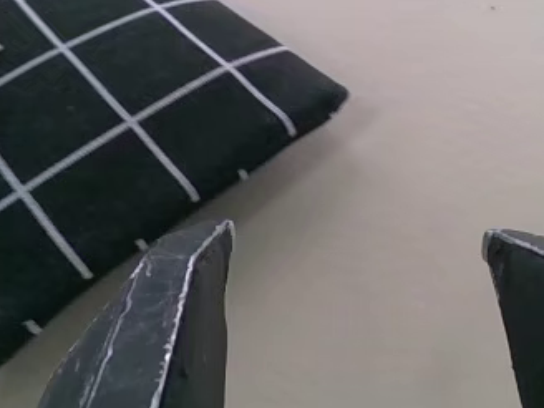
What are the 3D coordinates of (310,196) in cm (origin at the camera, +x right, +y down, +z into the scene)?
(1.0, -0.2, 16.2)

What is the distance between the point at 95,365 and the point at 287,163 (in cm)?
11.0

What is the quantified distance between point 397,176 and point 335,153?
0.017 m

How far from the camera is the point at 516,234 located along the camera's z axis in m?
0.095

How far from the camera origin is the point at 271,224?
0.525ft

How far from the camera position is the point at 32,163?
0.573 ft

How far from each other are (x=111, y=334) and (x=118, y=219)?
0.099 metres

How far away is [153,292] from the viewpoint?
7.2 cm

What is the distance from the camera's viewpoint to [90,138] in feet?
0.578

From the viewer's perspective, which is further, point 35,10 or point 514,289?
point 35,10

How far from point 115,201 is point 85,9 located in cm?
7.4

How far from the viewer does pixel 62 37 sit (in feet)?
0.653

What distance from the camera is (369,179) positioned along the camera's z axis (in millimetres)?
161

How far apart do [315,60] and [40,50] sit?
0.083 meters

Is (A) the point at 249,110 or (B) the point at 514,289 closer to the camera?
(B) the point at 514,289

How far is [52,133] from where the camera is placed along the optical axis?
179 mm

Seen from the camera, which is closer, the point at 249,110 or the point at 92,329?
the point at 92,329

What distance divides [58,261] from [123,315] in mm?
97

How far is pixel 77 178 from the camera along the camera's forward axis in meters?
0.171

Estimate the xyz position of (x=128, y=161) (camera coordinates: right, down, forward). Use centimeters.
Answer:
(-3.7, -1.1, 17.1)

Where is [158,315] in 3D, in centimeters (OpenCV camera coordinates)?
(-1.2, 1.1, 6.9)
